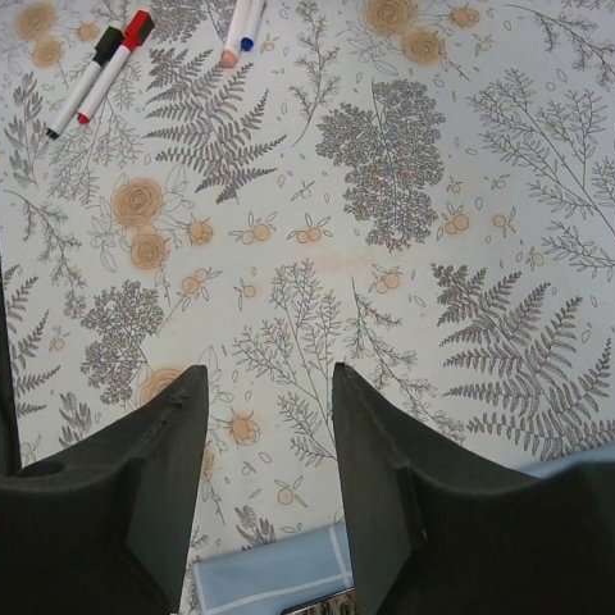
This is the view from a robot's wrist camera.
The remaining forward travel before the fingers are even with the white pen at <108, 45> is 339 mm.
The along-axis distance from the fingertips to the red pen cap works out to 348 mm.
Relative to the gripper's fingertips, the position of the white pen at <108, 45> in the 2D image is higher.
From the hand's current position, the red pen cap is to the left.
